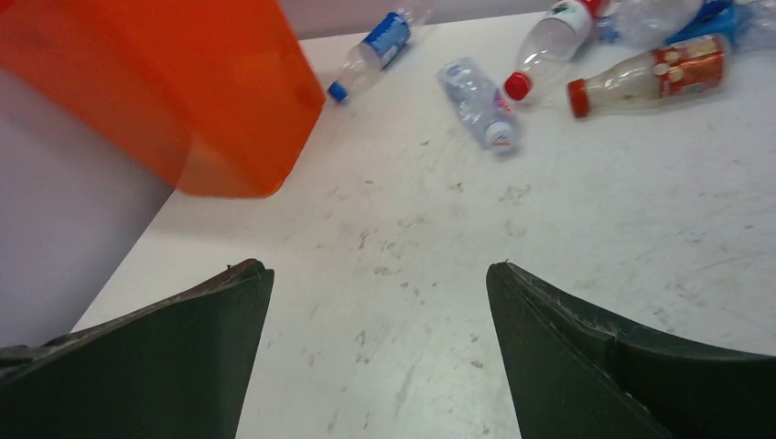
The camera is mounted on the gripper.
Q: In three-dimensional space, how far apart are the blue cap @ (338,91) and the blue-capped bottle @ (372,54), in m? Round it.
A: Around 0.08 m.
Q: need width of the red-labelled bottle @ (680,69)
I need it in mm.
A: Probably around 52 mm.
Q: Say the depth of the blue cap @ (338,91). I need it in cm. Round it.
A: The blue cap @ (338,91) sits about 64 cm away.
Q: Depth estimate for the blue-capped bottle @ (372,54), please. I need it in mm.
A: The depth is 642 mm.
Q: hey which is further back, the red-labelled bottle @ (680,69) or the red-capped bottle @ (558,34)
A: the red-capped bottle
